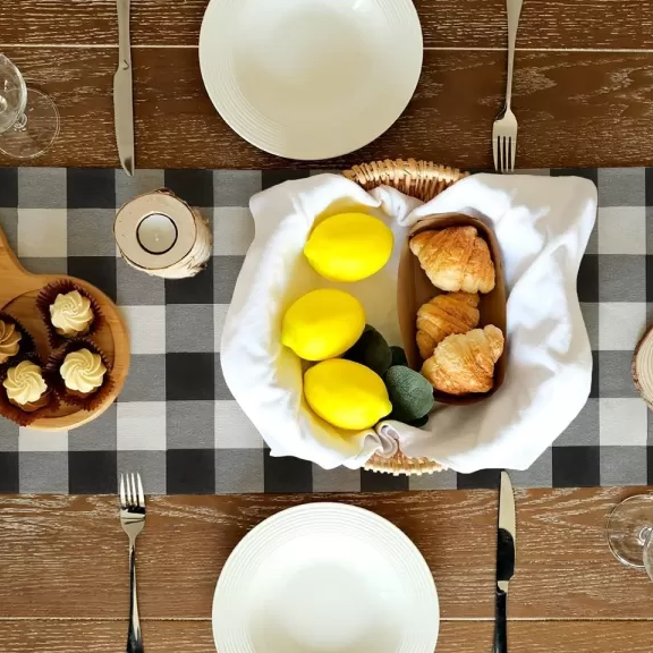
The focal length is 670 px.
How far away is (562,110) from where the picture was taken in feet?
2.72

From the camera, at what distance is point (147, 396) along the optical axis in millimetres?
816

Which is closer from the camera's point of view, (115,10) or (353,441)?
(353,441)

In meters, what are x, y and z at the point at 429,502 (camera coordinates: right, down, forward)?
(0.13, 0.22, 0.82)

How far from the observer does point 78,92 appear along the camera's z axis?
83cm

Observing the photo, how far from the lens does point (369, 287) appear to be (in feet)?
2.53

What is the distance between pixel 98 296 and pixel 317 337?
295 mm

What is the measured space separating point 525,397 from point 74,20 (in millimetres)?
695

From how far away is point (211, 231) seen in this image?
2.67 ft

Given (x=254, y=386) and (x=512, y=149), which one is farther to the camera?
(x=512, y=149)

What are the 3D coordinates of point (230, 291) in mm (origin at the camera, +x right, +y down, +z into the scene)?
(-116, -42, 817)

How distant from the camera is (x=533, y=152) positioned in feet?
2.71

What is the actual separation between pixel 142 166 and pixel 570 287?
519 mm

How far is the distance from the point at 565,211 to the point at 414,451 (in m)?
0.30

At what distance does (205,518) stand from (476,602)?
347 mm

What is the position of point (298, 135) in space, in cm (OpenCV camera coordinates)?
(-3, -23, 80)

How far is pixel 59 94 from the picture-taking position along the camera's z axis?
827mm

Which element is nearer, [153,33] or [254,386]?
[254,386]

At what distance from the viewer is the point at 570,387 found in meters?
0.68

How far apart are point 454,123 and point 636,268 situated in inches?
11.3

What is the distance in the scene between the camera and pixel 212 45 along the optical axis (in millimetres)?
785
